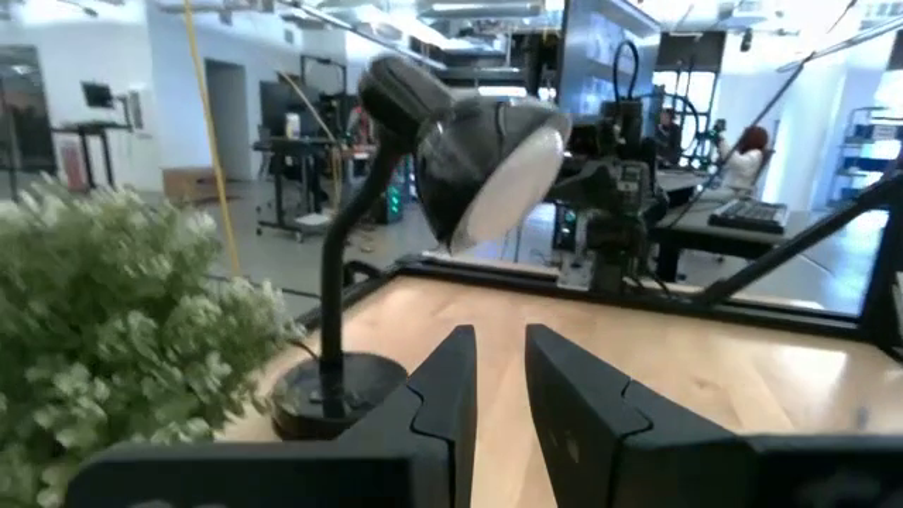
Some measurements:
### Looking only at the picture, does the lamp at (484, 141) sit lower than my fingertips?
No.

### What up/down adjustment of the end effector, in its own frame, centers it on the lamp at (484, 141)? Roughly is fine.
Up by 1 inch.

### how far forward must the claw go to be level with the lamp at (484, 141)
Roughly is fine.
8 inches.

